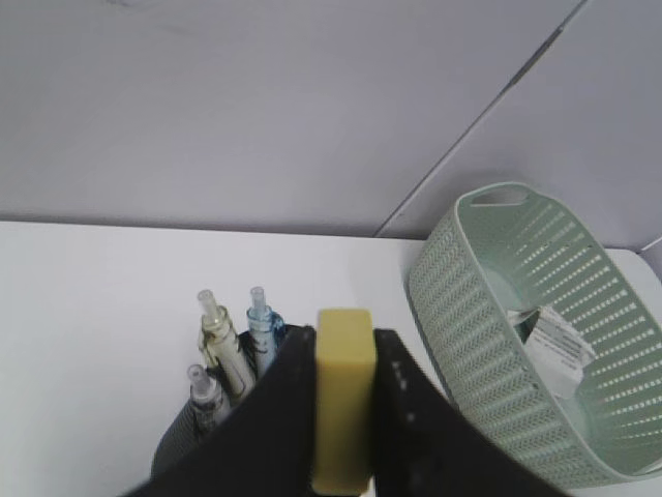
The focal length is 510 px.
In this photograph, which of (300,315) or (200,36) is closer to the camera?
(200,36)

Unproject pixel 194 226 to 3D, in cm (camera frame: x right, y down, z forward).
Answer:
(-10.2, -0.3, 38.0)

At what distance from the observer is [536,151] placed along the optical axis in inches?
16.16

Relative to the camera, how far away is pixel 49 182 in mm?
309

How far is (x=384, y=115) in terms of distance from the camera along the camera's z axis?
0.332 m

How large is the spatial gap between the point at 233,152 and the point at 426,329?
0.197 metres

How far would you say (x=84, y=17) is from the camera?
23.2cm

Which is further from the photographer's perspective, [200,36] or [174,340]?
[174,340]

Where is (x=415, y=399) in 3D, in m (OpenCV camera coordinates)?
(0.014, 0.028, 0.085)

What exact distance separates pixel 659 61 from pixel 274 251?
299mm

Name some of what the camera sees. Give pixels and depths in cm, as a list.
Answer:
- waste paper (550, 335): 41.8 cm

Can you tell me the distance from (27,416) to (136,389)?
52 millimetres

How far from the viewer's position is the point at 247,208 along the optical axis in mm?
381

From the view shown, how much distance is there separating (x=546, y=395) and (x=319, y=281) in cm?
16.9

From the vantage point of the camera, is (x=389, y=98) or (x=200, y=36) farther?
(x=389, y=98)

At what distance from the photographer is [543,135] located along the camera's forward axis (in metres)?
0.393

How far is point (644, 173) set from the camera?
485 millimetres

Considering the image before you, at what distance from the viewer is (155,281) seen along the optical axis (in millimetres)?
327
